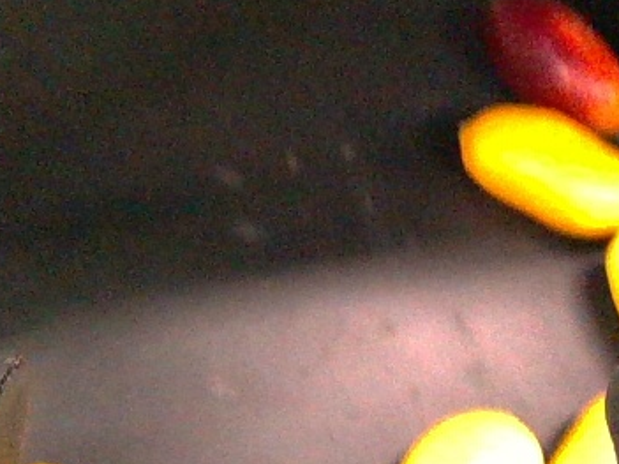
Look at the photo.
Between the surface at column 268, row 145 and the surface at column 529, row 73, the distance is 0.184 m.
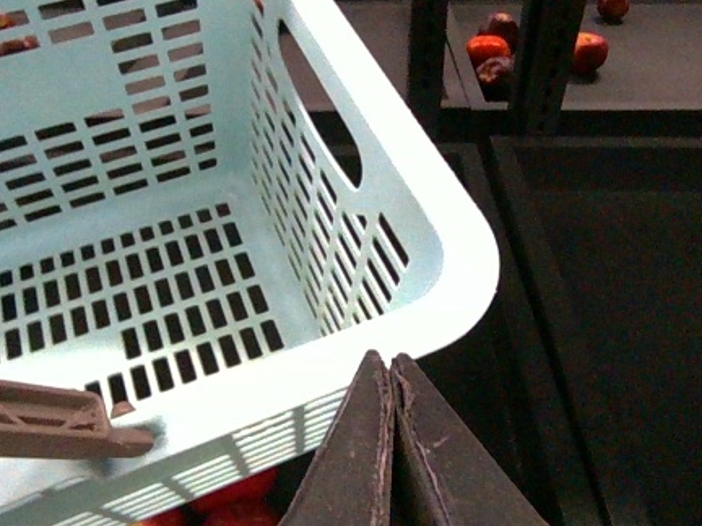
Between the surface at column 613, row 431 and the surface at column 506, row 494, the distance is 0.506 m.
